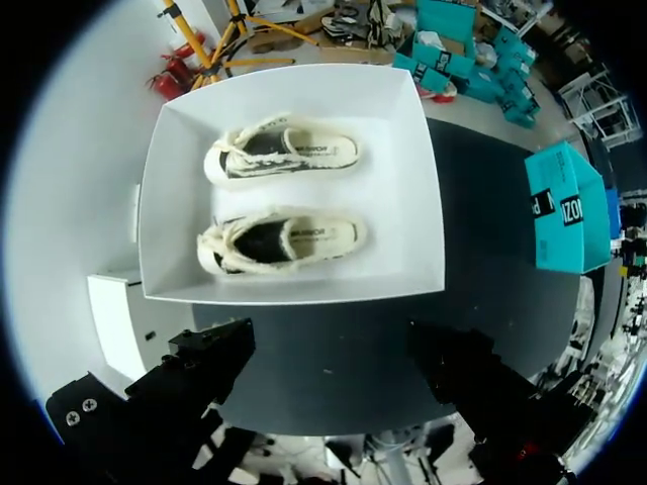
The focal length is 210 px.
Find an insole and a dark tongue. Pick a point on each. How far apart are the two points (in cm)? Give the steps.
Insole: at (329, 237), depth ≈ 31.3 cm
Dark tongue: at (259, 243), depth ≈ 27.3 cm
Gap across the image ≈ 9.3 cm
Depth gap = 31.3 - 27.3 = 4.0 cm
Total distance = √(gap across the image² + depth gap²) = √(9.3² + 4.0²) = 10.1 cm
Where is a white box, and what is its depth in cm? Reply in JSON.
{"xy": [389, 189], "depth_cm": 33.8}
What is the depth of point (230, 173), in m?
0.286
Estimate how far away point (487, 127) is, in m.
1.044
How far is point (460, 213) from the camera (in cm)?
34.4
